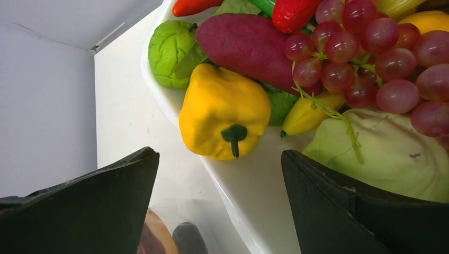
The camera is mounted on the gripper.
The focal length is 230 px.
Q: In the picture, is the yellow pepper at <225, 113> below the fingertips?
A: No.
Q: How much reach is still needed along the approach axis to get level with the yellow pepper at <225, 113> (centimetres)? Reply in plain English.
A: Approximately 3.4 centimeters.
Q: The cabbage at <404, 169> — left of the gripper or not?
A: no
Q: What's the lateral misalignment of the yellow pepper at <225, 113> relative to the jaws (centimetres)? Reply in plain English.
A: Estimate: 0.4 centimeters to the right.
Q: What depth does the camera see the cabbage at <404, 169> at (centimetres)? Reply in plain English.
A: Around 12.1 centimeters.
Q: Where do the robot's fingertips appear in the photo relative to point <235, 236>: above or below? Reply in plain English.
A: In the photo, the robot's fingertips are above point <235, 236>.
